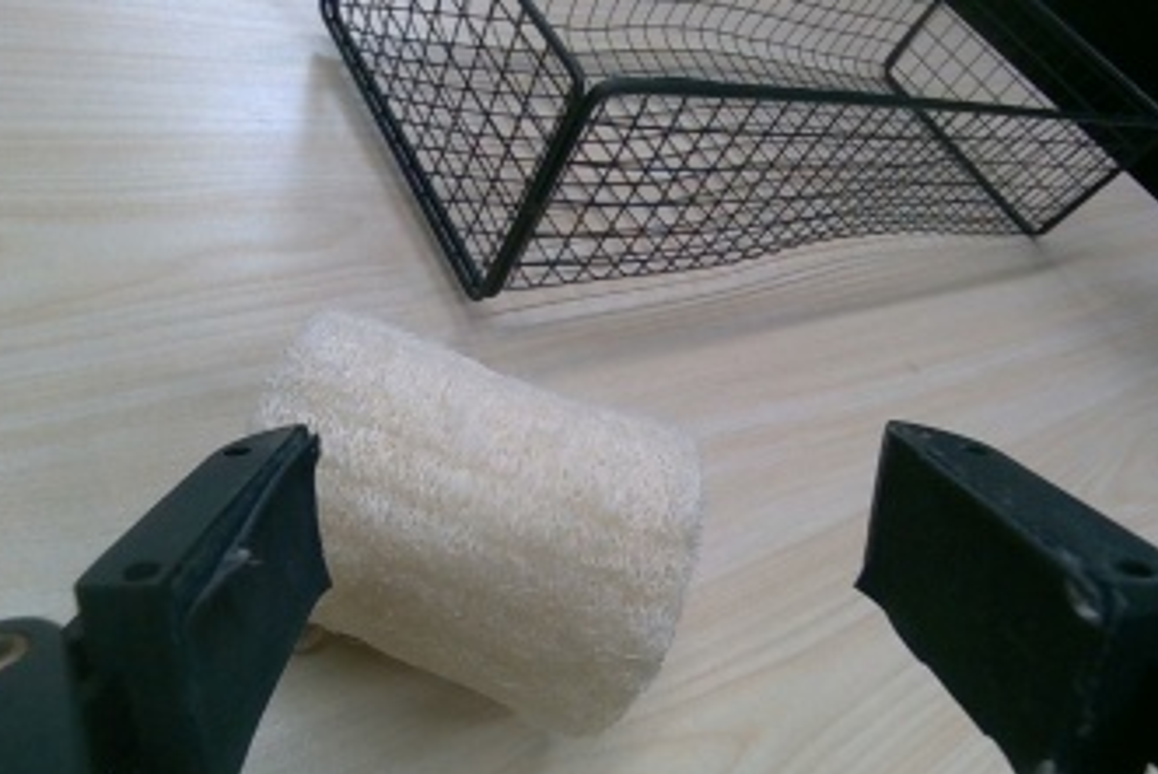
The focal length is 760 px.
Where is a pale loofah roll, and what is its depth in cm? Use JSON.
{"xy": [512, 499], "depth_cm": 12.3}
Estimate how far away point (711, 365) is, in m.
0.261
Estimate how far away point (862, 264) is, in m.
0.337
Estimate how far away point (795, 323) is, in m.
0.293
